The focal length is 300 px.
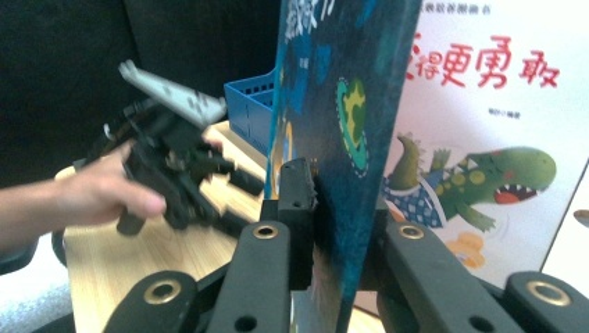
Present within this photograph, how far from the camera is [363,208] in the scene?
63 millimetres

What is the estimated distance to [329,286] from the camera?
0.256 feet

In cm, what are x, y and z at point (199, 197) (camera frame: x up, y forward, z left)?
(-2.6, 24.8, 7.8)

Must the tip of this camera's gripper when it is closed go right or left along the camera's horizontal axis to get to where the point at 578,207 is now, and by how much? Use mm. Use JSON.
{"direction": "right", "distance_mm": 352}

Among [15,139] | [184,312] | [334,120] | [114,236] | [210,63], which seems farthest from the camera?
[210,63]

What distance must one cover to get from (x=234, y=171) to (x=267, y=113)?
0.146 m

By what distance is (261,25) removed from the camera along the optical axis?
4.338 feet

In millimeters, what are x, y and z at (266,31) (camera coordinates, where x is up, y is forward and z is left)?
(604, 1346, 125)

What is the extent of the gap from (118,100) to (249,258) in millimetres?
1267

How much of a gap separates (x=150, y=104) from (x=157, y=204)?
87 mm

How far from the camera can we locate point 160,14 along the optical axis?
42.76 inches

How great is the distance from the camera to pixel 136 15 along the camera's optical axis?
1.047m

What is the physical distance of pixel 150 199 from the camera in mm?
242

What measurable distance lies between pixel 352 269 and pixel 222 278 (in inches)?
1.12

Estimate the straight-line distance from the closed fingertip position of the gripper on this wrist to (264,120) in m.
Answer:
0.362

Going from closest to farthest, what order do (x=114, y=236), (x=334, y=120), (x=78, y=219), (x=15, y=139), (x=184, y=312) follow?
(x=184, y=312) → (x=334, y=120) → (x=78, y=219) → (x=114, y=236) → (x=15, y=139)

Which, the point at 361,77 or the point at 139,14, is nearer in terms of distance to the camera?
the point at 361,77

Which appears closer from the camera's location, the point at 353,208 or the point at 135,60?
the point at 353,208

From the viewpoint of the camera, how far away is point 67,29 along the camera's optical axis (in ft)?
3.105

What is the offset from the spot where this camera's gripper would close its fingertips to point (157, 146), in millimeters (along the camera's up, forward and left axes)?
(23, 140, 123)

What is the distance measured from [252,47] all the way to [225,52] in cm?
12.8

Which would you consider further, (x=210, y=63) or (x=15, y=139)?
(x=210, y=63)

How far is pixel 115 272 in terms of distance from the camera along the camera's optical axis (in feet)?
1.017

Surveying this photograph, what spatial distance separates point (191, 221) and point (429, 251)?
0.217 metres

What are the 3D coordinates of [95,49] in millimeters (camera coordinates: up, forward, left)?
(395, 1011, 671)

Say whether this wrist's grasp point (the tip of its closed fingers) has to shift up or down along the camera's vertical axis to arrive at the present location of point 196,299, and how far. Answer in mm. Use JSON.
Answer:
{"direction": "down", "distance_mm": 18}

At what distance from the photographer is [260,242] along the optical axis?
0.067 m
